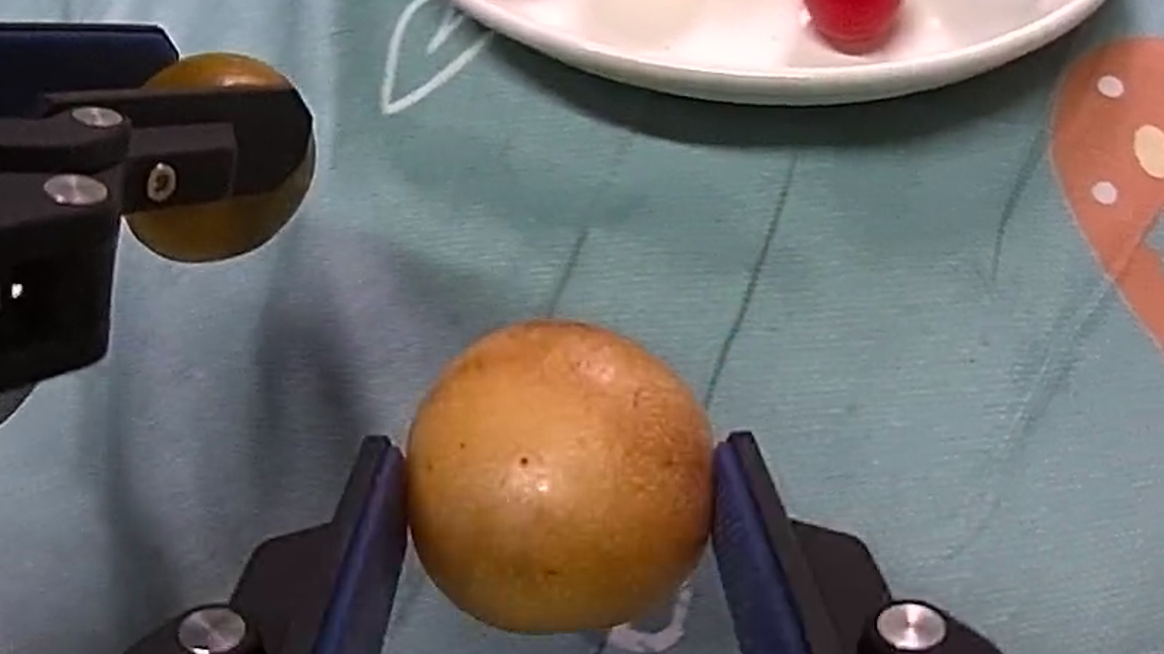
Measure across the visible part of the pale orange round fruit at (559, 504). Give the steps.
Real size ≈ 4.3 cm
Edge pixels: (559, 321), (559, 632)
Size in the image = 632 - 321 = 311 px
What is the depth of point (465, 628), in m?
0.179
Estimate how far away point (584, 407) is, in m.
0.114
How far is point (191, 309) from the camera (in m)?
0.235
